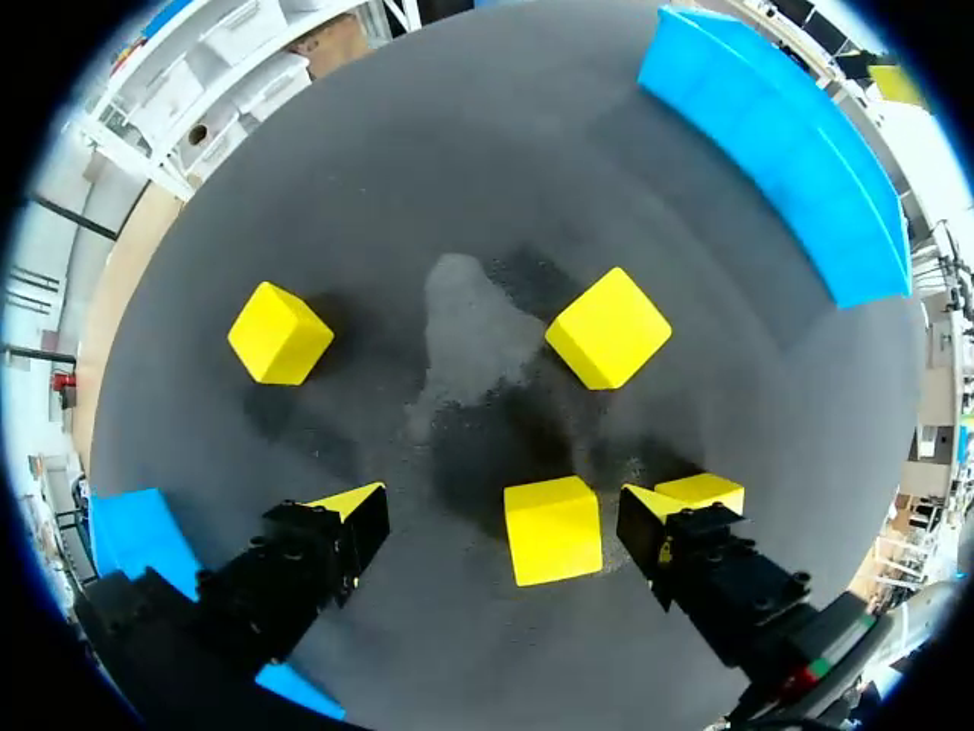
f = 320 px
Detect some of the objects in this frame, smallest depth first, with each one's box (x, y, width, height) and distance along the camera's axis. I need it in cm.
yellow cube: [504, 477, 99, 109], 9.2 cm
yellow cube: [545, 268, 128, 122], 9.6 cm
yellow cube: [228, 282, 107, 103], 9.8 cm
yellow cube: [654, 474, 90, 41], 10.3 cm

